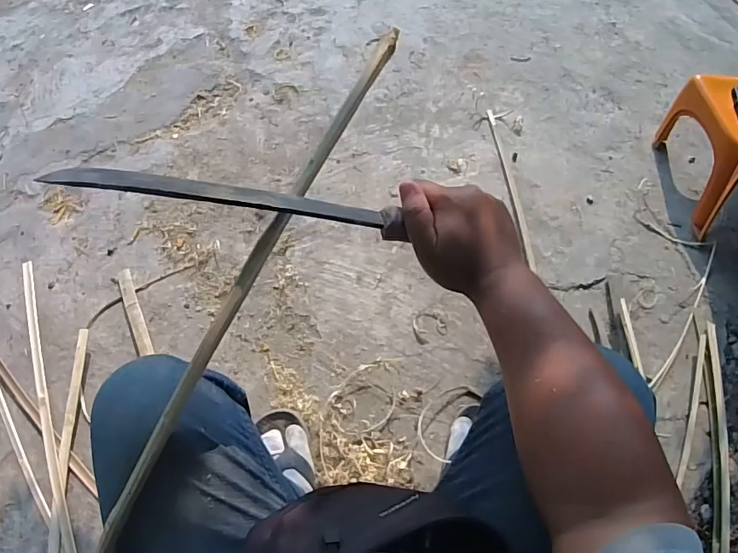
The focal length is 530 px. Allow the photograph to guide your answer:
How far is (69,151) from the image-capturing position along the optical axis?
1075 mm

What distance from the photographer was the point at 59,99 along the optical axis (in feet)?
3.867

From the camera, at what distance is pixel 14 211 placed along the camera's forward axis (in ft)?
3.266

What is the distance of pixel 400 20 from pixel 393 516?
48.82 inches

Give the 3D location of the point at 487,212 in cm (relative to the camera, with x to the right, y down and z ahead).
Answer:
(10.1, -5.5, 43.7)

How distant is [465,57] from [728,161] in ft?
2.151

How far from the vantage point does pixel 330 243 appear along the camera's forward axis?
3.148 ft

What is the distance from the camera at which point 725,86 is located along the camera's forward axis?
879mm

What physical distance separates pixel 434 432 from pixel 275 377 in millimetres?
278

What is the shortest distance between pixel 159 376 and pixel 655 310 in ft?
2.787

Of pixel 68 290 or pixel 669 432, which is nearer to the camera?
pixel 669 432

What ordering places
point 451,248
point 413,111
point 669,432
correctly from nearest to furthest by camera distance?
point 451,248 < point 669,432 < point 413,111

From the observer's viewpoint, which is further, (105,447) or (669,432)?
(669,432)

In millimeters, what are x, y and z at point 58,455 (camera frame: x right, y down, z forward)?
(-523, 300, 740)

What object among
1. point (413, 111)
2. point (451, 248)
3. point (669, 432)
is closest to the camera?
point (451, 248)

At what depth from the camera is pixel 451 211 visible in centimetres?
42.5

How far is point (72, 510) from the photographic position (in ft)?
2.305

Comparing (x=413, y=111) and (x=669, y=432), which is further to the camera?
(x=413, y=111)

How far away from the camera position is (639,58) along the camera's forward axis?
47.01 inches

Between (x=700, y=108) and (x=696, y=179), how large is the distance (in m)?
0.185

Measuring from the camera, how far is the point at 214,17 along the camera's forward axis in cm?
132.9

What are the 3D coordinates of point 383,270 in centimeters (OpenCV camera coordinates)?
(2.5, -1.1, 93.1)

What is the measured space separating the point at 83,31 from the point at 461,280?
61.39 inches
